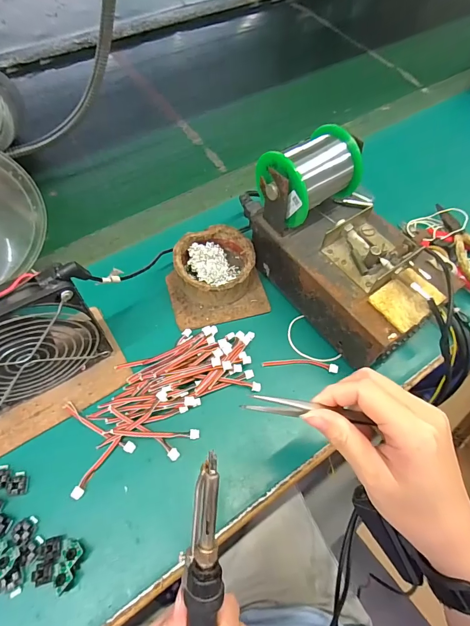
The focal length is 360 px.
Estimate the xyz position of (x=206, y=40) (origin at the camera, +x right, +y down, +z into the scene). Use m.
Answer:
(-0.053, -0.513, 0.669)

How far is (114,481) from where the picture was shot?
299 millimetres

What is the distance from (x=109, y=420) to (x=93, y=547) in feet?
0.314

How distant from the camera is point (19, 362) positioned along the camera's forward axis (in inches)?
11.03

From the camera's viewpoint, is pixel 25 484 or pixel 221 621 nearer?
pixel 221 621

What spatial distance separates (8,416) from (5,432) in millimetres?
14

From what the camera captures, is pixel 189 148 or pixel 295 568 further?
pixel 189 148

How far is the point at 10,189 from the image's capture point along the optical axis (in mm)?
332

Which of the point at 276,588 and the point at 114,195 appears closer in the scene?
the point at 276,588

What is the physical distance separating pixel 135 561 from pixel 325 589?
0.265 meters

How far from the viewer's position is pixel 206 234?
39.7 cm

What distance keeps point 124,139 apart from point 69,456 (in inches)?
17.74

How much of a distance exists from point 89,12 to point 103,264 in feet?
2.019

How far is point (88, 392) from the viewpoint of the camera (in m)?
0.335

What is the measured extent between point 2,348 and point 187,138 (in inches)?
16.23

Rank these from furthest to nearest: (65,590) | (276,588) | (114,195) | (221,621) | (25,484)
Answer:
(114,195) > (276,588) > (25,484) > (65,590) > (221,621)

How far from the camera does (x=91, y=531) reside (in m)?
0.284

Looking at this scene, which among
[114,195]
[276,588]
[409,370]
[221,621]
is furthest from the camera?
[114,195]

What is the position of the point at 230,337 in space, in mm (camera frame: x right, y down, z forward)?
(-5, 25, 358)

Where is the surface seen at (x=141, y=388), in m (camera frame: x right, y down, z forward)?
(-0.088, 0.071, 0.335)

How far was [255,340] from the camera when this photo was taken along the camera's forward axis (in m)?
0.369

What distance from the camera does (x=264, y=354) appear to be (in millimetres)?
363

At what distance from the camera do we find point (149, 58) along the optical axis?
0.655m
